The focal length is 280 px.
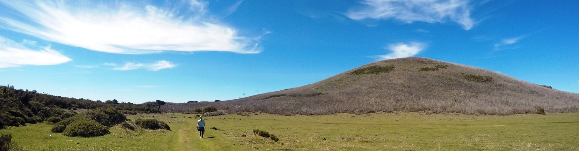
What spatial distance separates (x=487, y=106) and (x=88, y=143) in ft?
180

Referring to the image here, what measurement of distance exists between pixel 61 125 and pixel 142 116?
3153 cm

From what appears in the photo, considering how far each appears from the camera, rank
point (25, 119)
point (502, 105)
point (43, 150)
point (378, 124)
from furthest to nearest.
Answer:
point (502, 105)
point (378, 124)
point (25, 119)
point (43, 150)

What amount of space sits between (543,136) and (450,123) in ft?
49.7

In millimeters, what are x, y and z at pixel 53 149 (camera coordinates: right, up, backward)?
(-10047, -3169, -11883)

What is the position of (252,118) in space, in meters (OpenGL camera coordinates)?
(-6.57, -7.58, -49.16)

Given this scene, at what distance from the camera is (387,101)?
2265 inches

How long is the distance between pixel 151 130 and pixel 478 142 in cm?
2344

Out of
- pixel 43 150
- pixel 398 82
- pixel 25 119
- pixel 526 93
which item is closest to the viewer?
pixel 43 150

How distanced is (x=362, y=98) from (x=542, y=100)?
33.3 meters

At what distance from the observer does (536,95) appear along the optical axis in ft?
202

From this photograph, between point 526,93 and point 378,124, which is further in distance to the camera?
point 526,93

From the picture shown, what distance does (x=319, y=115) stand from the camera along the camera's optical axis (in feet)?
163

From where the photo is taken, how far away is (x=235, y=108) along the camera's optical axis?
62.8m

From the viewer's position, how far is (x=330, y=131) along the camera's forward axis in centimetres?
2912

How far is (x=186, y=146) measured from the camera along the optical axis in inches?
650

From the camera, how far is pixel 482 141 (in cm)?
1917

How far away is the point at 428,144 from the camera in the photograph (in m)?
18.9

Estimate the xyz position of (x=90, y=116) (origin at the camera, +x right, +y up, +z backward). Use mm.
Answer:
(-17977, -3672, -25234)

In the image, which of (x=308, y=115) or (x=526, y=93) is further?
(x=526, y=93)

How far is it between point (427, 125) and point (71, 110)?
51711 mm

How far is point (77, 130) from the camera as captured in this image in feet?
53.6
